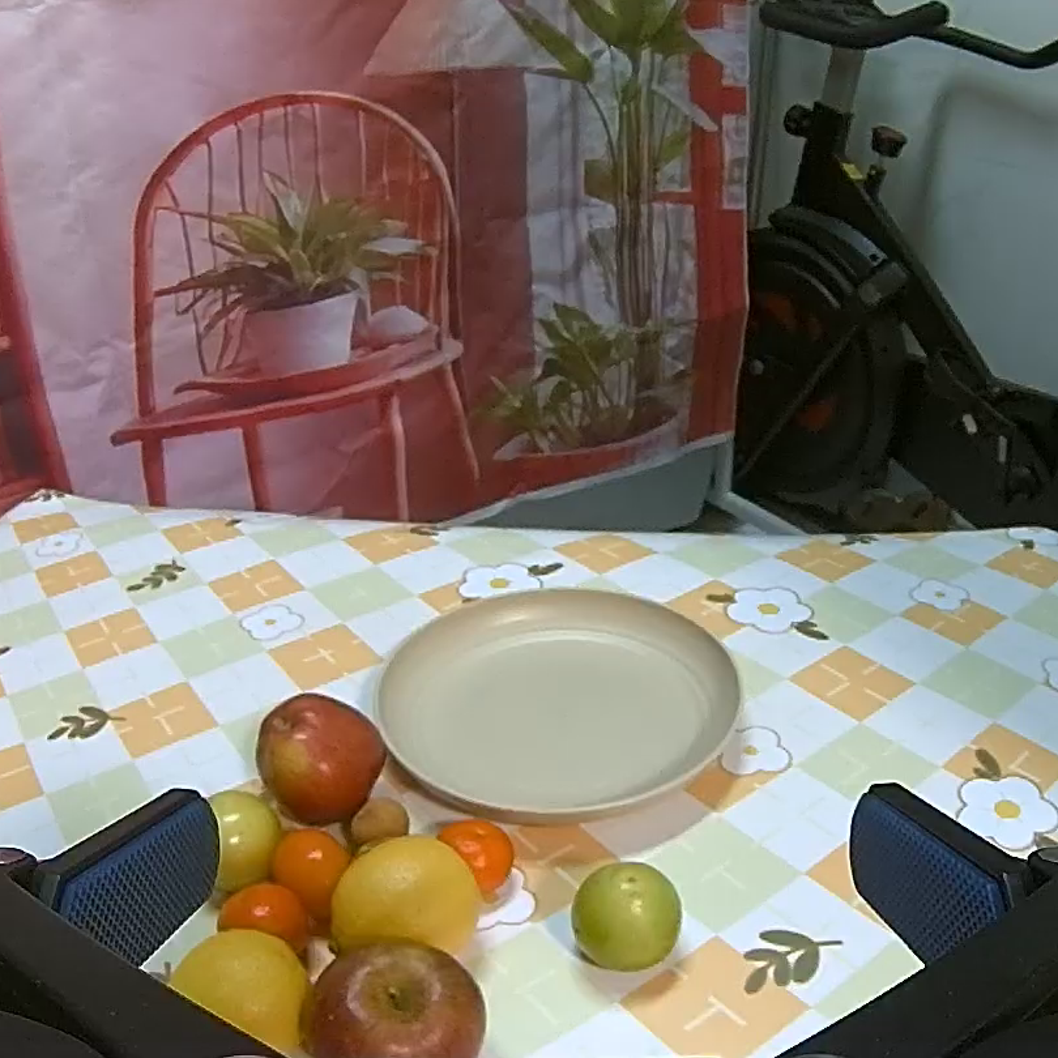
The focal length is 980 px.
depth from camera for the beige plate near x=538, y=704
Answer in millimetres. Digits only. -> 538
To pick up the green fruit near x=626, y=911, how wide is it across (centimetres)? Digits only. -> 4.4
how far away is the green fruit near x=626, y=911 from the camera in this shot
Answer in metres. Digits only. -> 0.367
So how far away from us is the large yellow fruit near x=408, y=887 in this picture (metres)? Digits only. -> 0.369
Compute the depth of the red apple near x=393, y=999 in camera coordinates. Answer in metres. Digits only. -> 0.315
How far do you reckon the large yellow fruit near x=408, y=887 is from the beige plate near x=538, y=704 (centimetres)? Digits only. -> 18.4
